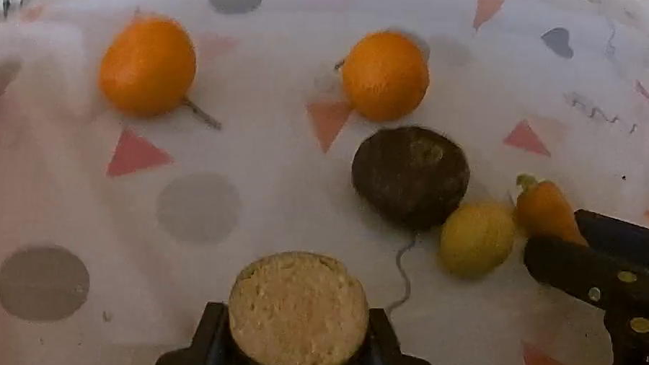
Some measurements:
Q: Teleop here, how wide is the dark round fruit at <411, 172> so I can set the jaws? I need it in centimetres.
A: 3.8 centimetres
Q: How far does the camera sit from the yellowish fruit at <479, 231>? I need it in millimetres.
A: 133 millimetres
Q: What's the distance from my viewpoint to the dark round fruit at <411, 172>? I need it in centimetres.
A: 14.4 centimetres
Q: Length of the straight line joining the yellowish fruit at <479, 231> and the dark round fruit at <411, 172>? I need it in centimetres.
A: 3.0 centimetres
